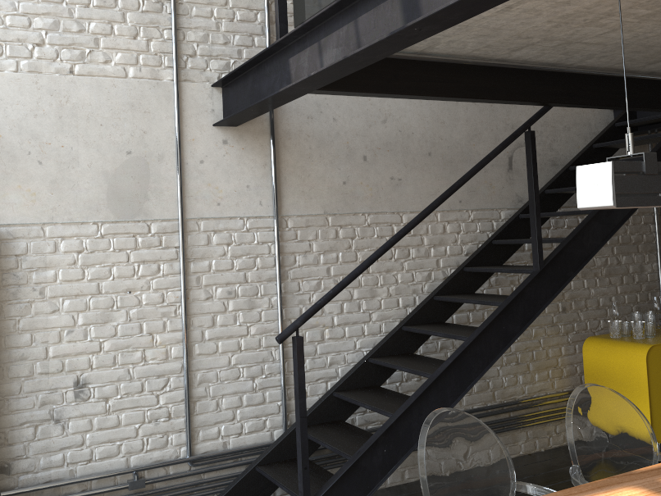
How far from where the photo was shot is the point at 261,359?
4292mm

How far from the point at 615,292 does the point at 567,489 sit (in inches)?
139

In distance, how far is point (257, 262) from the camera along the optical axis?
14.1 ft

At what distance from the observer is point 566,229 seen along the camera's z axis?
539 cm

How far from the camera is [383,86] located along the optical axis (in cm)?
348

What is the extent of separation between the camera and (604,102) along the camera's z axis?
4.15 metres

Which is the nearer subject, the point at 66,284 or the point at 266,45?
the point at 66,284

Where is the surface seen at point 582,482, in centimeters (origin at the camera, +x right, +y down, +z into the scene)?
(90, 83, 264)

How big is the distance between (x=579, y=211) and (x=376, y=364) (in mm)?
1546

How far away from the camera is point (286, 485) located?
3.70 metres

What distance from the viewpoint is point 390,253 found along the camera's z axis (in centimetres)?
470

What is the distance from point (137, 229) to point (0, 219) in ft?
2.23

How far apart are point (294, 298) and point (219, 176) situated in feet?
2.80

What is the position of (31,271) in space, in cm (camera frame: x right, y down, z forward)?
(-153, 12, 374)

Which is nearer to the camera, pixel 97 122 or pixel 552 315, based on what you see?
pixel 97 122

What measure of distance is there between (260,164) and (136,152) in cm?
73

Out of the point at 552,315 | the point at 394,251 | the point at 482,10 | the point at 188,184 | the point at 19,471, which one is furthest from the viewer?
the point at 552,315

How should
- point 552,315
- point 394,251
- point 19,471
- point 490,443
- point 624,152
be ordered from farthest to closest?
point 624,152
point 552,315
point 394,251
point 19,471
point 490,443

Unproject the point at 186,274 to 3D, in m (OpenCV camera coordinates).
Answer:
(-0.81, 0.14, 4.10)

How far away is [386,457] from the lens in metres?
3.61

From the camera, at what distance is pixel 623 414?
291cm

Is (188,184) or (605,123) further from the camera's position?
(605,123)

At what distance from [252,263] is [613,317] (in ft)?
8.98
